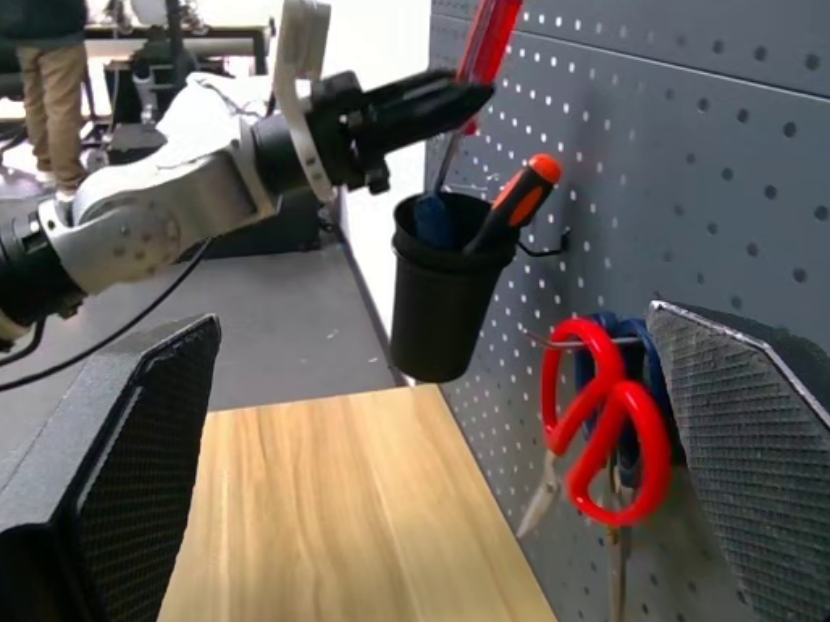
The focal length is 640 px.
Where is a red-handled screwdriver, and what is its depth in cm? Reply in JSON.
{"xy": [528, 188], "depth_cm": 36.9}
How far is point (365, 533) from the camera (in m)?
0.53
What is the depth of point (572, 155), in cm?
37.7
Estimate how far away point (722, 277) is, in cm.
26.7
